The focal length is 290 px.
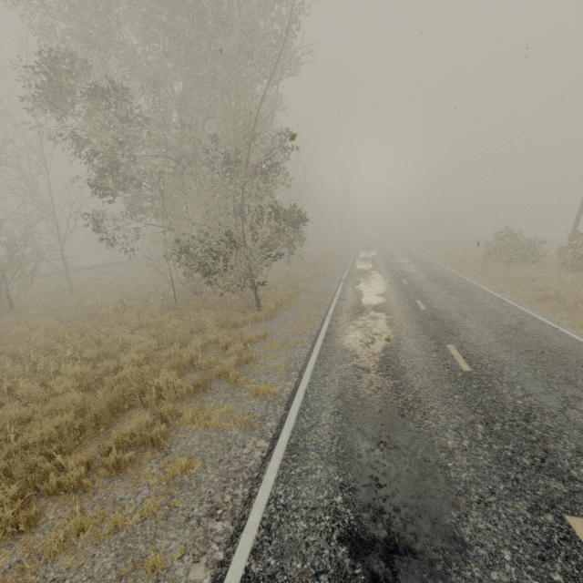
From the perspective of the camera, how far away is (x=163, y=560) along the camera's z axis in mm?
3316

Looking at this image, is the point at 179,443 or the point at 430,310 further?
the point at 430,310

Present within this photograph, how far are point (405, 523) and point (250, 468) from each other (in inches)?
90.3

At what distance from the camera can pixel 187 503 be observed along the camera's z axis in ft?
13.4

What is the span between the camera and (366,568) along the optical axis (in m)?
2.97

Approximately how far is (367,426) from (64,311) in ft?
49.5

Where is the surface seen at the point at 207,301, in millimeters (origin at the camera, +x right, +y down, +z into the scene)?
(-4277, 532, 14797)

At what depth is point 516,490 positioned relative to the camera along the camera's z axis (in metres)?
3.67

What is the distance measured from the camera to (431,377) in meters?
6.43

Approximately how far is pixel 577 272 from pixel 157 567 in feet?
70.4

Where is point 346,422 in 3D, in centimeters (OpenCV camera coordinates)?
(99, 234, 523)

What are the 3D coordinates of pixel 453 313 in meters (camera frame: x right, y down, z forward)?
(5.92, 0.82, 10.66)

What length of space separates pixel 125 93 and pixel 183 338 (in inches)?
325

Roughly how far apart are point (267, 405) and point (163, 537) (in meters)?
2.88

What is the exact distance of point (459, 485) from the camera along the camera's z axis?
12.5 feet

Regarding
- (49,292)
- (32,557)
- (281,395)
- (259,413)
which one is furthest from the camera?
(49,292)

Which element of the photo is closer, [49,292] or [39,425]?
[39,425]

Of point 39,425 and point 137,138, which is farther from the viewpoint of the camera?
point 137,138

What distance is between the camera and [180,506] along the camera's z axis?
13.2 ft

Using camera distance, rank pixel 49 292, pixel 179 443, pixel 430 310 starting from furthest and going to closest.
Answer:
pixel 49 292, pixel 430 310, pixel 179 443

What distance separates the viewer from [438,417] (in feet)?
16.8

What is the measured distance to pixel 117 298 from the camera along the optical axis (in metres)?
16.7
